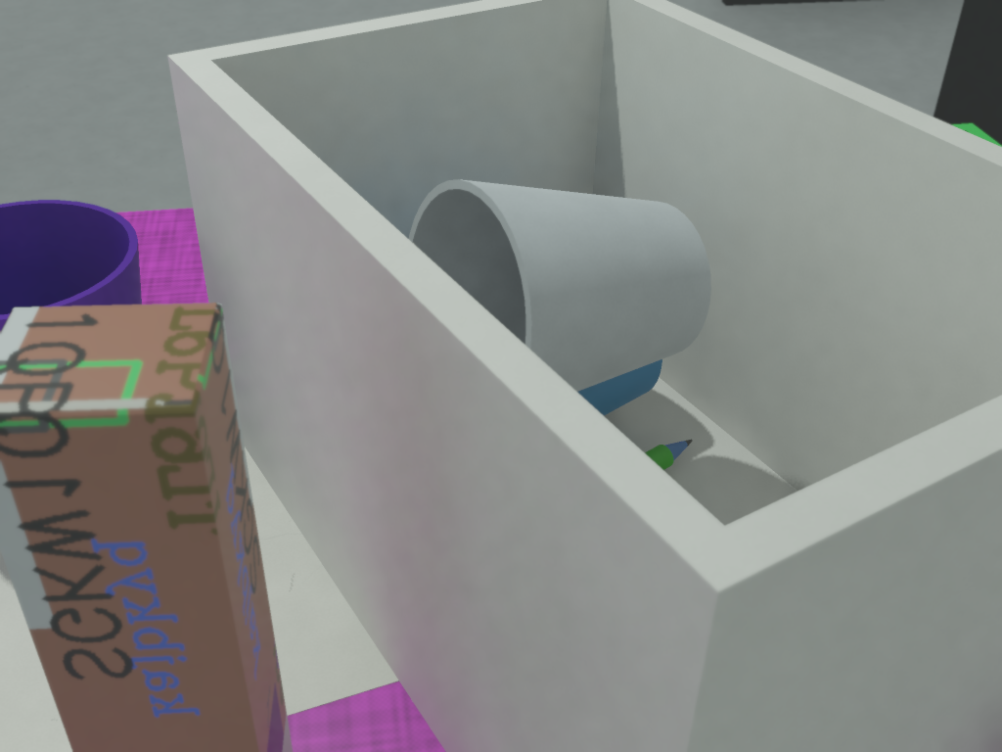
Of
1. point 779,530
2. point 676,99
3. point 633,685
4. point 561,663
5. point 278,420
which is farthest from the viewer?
point 676,99

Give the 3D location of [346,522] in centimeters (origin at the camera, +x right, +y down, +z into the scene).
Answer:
(-5.3, 5.1, 37.6)

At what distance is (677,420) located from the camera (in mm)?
496

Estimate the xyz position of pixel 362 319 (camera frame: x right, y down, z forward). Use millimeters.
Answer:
(-38, -16, 301)

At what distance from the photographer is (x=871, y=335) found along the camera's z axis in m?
0.396

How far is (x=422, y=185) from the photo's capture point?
0.467 meters

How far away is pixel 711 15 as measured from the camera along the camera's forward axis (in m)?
3.407

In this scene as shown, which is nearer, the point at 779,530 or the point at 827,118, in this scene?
the point at 779,530

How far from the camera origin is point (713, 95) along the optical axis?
0.429 m

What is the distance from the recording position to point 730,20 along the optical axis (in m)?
3.372

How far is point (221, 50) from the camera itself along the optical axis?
1.304 ft

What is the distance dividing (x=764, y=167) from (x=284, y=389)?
20.0cm

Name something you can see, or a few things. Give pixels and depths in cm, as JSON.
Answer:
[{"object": "cup", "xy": [573, 270], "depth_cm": 34.1}]

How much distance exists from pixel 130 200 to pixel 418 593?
2196 mm

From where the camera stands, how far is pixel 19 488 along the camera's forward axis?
20.3cm

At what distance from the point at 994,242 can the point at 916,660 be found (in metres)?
0.147

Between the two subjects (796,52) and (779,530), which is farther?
(796,52)

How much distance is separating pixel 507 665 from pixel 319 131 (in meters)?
0.235
